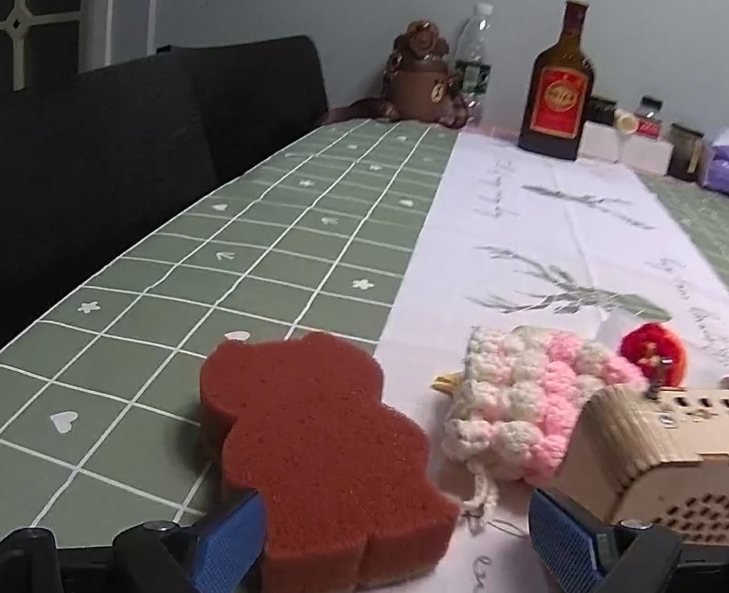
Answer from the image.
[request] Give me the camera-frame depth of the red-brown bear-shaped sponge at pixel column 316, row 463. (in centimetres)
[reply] Approximately 19.5 centimeters.
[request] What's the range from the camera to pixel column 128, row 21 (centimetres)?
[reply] The camera is 108.2 centimeters from pixel column 128, row 21.
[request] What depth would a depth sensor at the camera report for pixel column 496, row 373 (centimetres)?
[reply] 24.5 centimeters or so.
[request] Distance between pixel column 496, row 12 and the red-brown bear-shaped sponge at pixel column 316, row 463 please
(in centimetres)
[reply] roughly 97.4 centimeters
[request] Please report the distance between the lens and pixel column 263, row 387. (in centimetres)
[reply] 22.9 centimeters from the camera.
